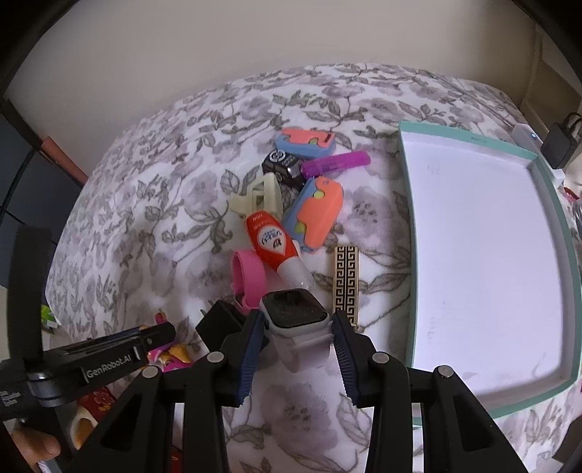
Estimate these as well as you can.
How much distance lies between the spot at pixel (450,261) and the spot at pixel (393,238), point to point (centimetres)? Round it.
6

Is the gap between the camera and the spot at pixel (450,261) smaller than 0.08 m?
no

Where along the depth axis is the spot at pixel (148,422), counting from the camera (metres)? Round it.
0.04

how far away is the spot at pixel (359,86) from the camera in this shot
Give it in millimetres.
296

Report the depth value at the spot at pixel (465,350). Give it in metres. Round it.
0.13

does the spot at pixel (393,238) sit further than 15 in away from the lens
no

